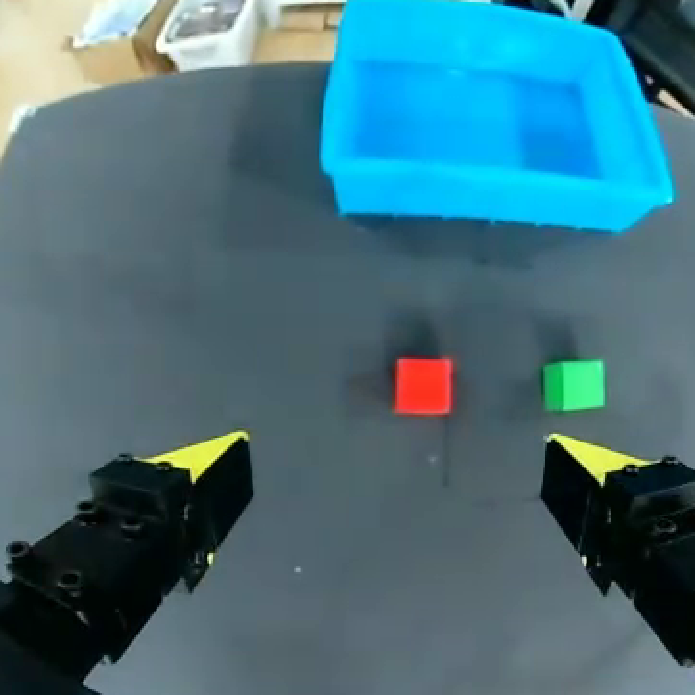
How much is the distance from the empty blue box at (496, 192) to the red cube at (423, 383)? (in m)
0.121 meters

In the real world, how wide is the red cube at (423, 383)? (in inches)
1.3 inches

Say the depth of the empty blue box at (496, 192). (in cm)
23.7 centimeters

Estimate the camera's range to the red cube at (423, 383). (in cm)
22.4 centimeters

